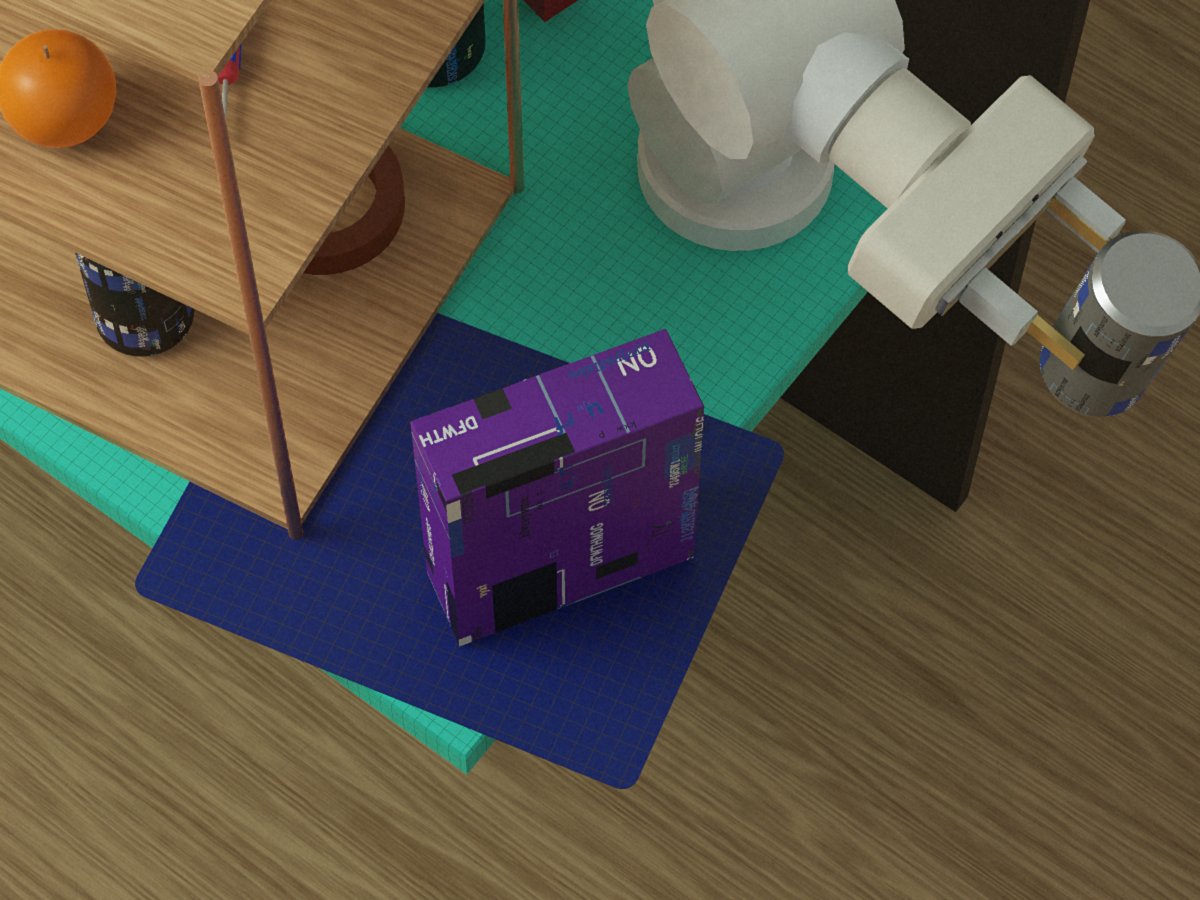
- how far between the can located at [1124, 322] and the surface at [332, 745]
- 1.19 m
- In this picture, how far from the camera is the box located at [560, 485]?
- 1.82 m
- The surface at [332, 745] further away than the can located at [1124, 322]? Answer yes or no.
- Yes
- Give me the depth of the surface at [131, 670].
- 2.75 m
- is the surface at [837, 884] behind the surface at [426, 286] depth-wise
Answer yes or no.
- Yes
